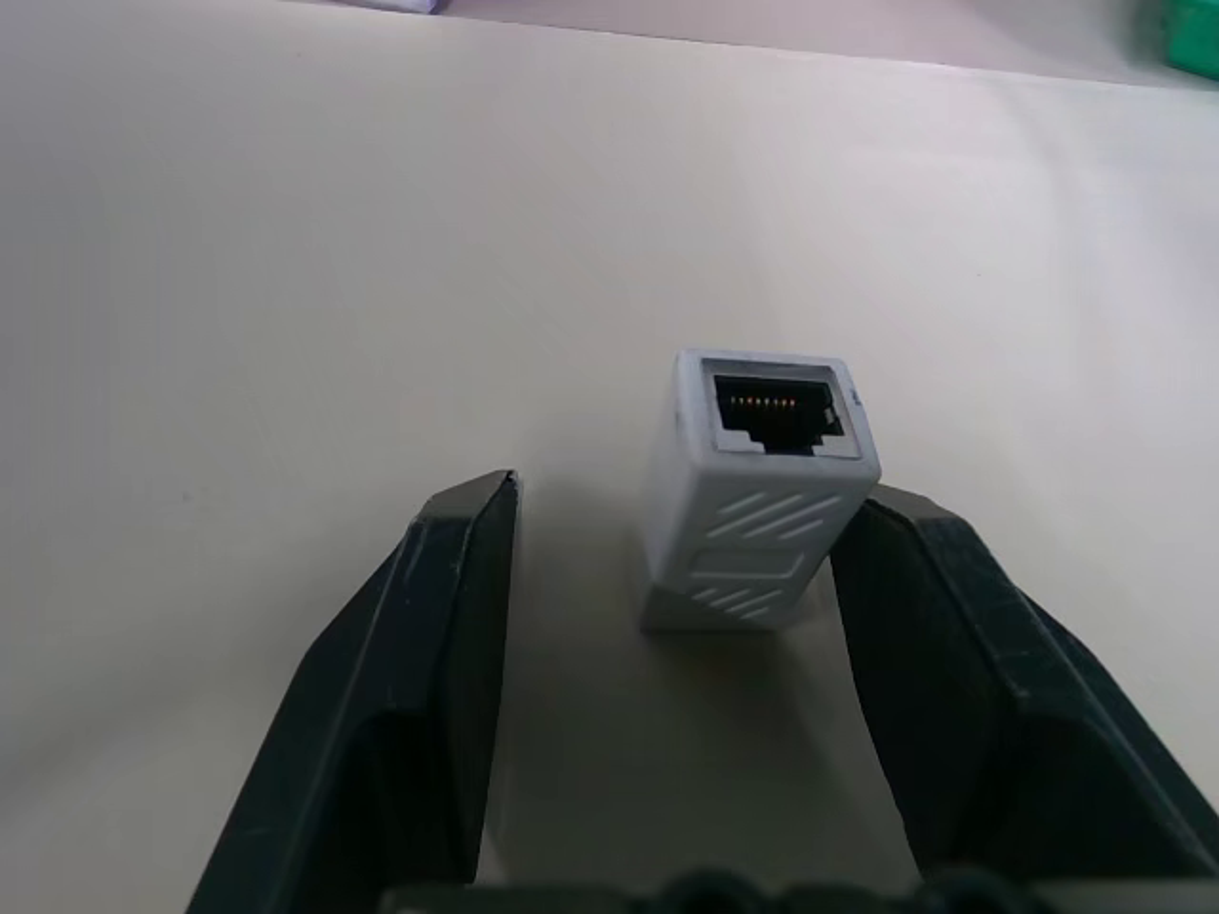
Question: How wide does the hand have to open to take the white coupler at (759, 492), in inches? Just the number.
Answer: 0.9

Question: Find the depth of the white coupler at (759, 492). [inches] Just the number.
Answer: 3.2

